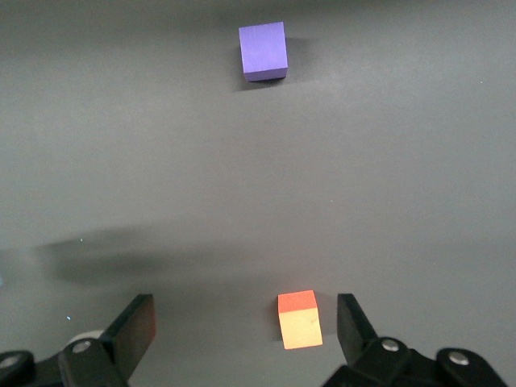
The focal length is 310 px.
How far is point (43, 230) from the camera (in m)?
0.54
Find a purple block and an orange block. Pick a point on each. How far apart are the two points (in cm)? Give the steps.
Purple block: at (264, 49), depth ≈ 42.5 cm
Orange block: at (299, 318), depth ≈ 48.1 cm
Gap across the image ≈ 39.4 cm
Depth gap = 48.1 − 42.5 = 5.6 cm
Distance = √(gap across the image² + depth gap²) = √(39.4² + 5.6²) = 39.8 cm
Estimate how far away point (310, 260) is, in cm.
52.4
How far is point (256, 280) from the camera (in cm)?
53.5
